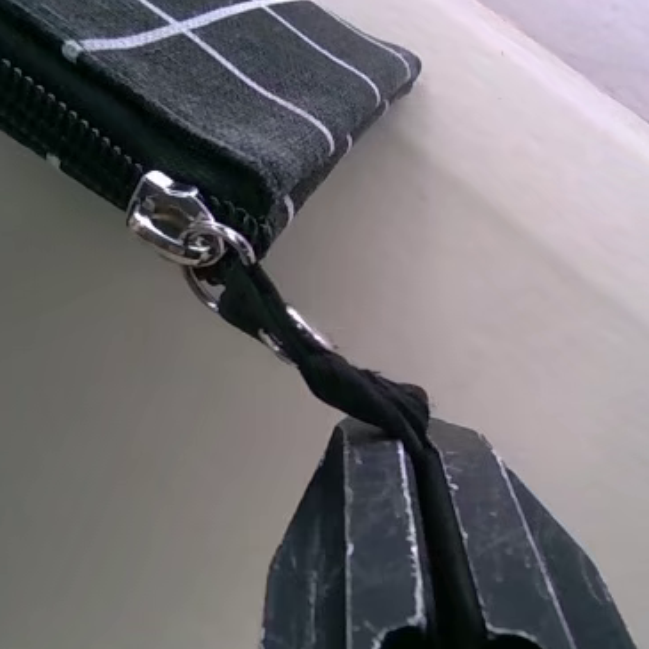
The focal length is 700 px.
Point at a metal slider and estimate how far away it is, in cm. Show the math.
Location: (173, 223)
Endpoints: (137, 188), (221, 255)
Span in pixels = sqrt((221 - 137)**2 + (255 - 188)**2) = 107 px
Real span ~ 1.4 cm
Distance from the camera = focal length * real span / span in pixels = 700 * 1.4 / 107 = 9.2 cm
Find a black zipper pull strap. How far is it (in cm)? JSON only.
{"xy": [319, 365], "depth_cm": 8.1}
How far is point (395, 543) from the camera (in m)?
0.063
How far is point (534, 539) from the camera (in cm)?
6.5
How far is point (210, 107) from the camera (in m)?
0.098
